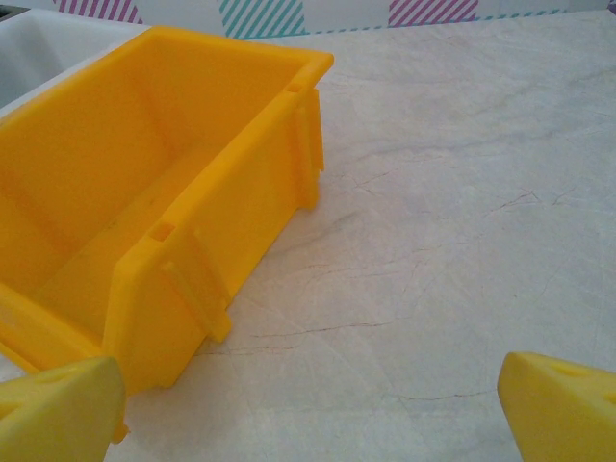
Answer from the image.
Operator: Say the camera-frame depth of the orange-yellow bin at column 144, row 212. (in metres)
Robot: 0.229
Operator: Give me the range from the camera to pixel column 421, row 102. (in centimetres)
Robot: 28.3
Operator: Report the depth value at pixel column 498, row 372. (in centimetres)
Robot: 15.5
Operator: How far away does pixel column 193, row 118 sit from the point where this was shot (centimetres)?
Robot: 24.4
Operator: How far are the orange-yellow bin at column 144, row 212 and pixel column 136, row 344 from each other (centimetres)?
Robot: 12.4
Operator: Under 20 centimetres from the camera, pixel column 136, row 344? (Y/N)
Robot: Y
